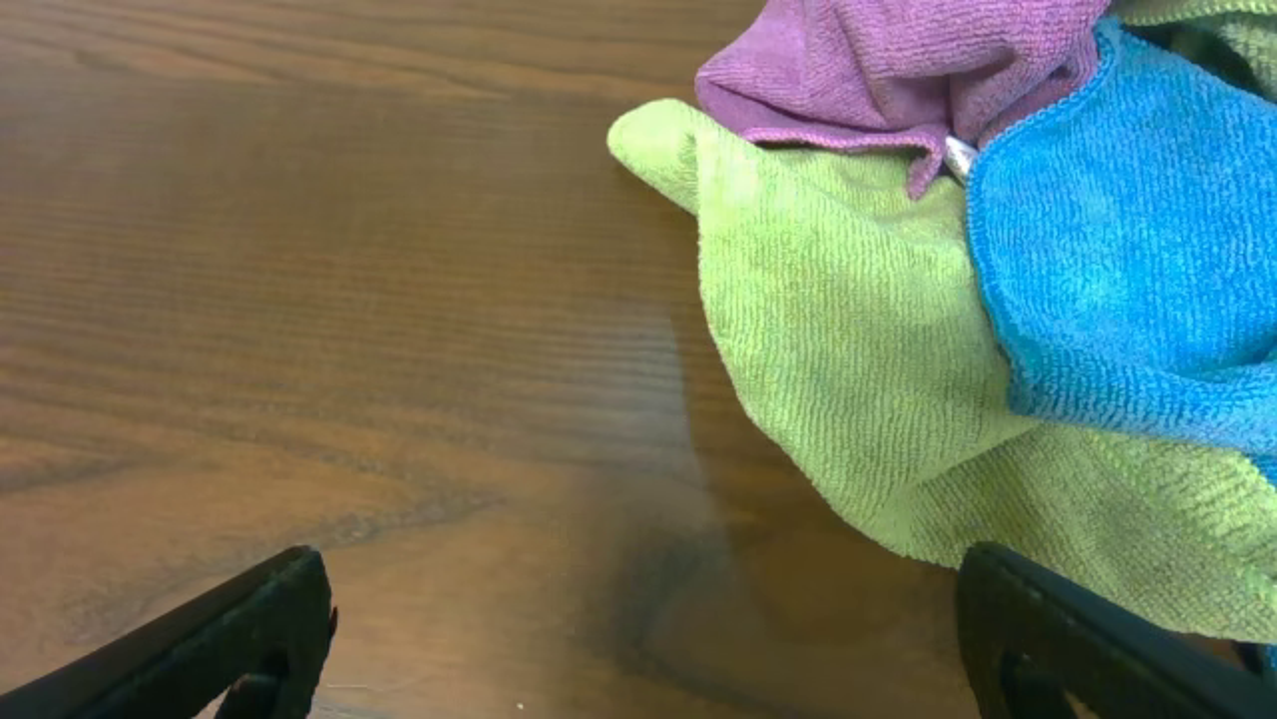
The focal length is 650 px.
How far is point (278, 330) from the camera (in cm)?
22.3
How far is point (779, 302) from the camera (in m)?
0.172
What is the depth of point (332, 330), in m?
0.223
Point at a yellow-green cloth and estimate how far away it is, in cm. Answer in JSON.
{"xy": [849, 326], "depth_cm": 16.4}
